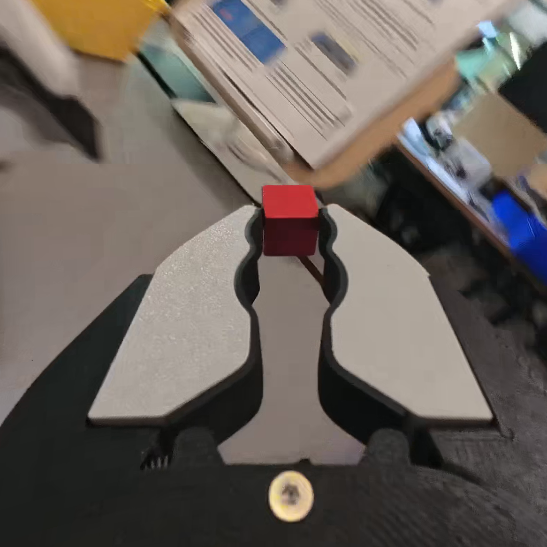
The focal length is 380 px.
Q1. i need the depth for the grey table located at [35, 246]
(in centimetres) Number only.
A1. 29.0

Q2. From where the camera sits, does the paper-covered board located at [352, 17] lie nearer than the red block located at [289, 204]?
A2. no

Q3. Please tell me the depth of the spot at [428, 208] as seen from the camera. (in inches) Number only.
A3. 62.0

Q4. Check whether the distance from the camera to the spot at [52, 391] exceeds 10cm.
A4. no

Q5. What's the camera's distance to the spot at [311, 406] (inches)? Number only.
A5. 14.0

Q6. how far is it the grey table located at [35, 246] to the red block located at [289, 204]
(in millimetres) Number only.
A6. 238

